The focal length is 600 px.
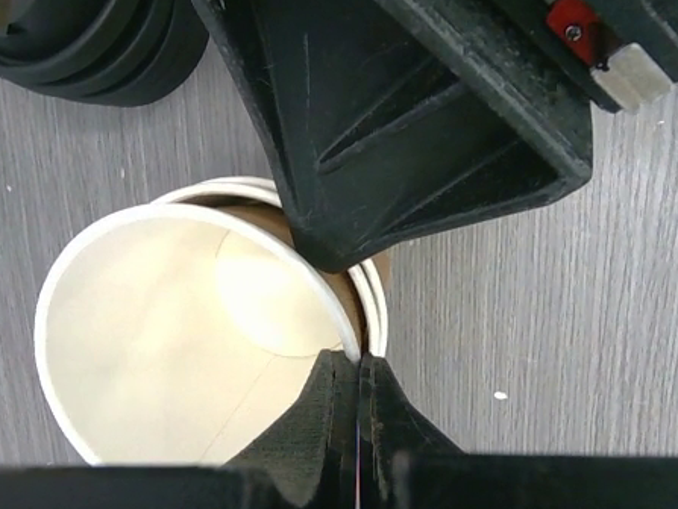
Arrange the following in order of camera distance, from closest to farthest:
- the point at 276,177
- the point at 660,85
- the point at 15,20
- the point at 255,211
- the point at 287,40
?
the point at 660,85, the point at 287,40, the point at 276,177, the point at 255,211, the point at 15,20

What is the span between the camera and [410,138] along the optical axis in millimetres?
108

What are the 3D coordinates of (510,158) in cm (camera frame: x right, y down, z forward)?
(2.9, -1.6, 10.2)

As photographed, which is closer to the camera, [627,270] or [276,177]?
[276,177]

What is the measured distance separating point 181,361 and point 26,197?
166 mm

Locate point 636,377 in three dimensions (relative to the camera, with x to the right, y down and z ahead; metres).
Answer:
(0.131, 0.054, 0.253)

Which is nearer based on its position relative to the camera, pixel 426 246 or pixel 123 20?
pixel 123 20

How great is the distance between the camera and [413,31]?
3.03 inches

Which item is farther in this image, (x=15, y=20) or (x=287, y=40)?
(x=15, y=20)

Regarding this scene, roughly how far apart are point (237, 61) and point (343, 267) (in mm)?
55

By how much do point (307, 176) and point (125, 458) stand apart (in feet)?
0.325

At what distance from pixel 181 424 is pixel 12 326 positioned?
19.3cm

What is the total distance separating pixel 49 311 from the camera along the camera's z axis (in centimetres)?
15.4

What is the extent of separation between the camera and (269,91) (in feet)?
0.355

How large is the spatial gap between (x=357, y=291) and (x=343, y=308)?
13mm

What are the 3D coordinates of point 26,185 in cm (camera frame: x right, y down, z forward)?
(-15.4, -3.4, 30.3)

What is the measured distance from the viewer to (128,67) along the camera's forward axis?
0.762 ft

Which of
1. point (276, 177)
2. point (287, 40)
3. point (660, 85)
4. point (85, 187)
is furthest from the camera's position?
point (85, 187)

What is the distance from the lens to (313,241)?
5.30 inches

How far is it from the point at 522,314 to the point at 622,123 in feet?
0.291

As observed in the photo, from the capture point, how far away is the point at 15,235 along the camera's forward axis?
1.017 feet

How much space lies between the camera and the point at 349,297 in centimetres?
14.9

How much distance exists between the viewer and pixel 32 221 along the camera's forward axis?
1.005 ft
